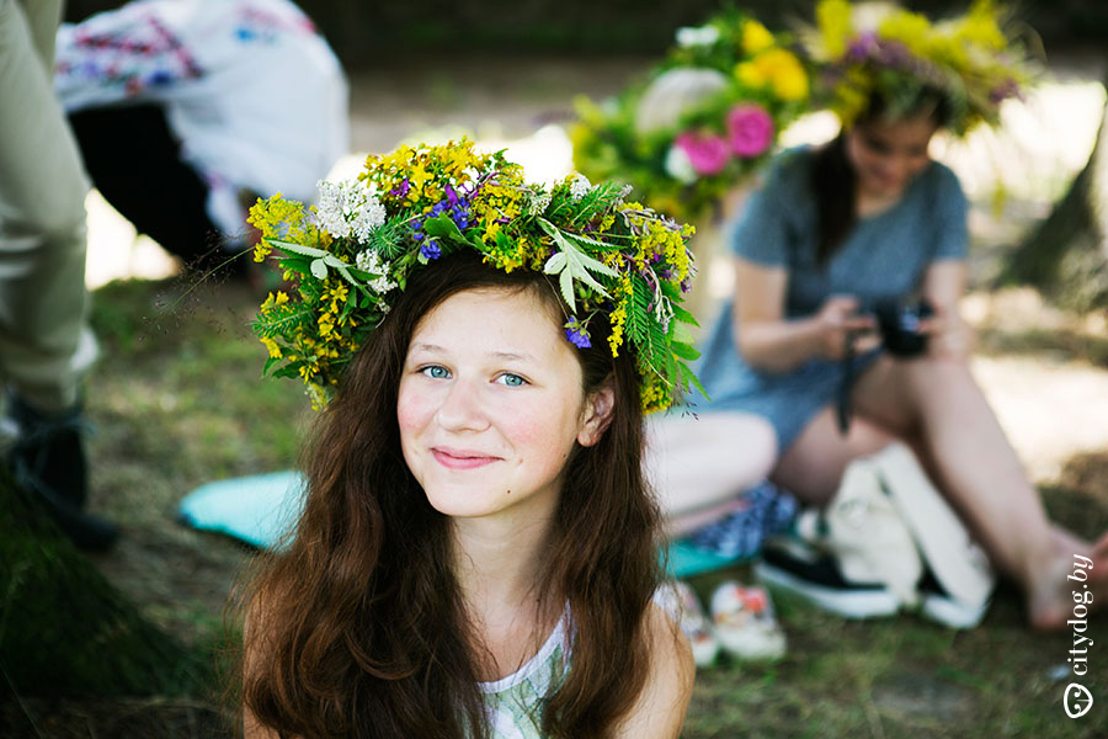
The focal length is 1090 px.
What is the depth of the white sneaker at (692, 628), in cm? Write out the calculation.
Edge pixels: (664, 582), (715, 661)
Actual size across the line of sight: about 24.4 cm
Apparent size = sqrt((715 - 664)^2 + (661 - 582)^2) = 94 px
Distance from the camera = focal length * actual size / apparent size = 1090 * 24.4 / 94 = 282.9 cm
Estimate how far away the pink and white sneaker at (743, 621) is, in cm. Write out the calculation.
Edge pixels: (748, 585), (748, 661)
Actual size across the line of sight: about 20.2 cm
Apparent size = 661 - 585 = 76 px
Distance from the camera = focal length * actual size / apparent size = 1090 * 20.2 / 76 = 289.7 cm
